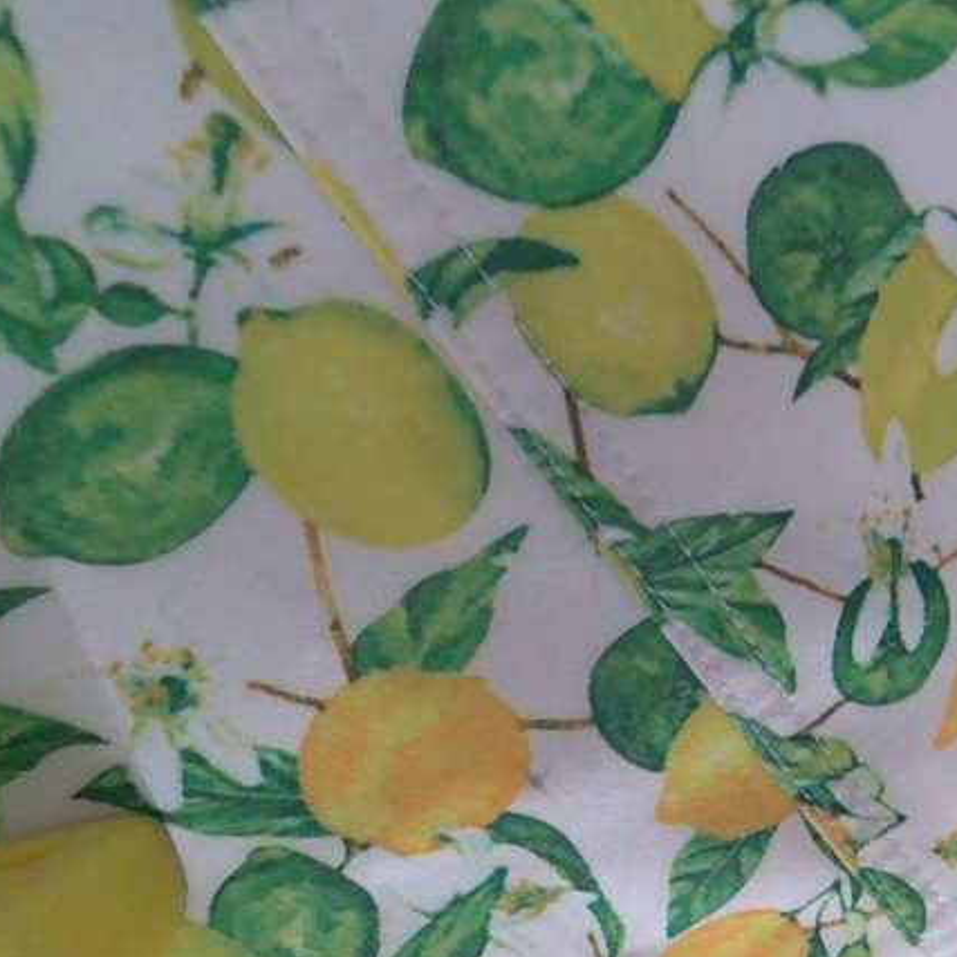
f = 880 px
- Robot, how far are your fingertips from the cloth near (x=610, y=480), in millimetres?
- around 41 millimetres
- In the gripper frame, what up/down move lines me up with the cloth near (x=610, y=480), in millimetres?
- up: 38 millimetres
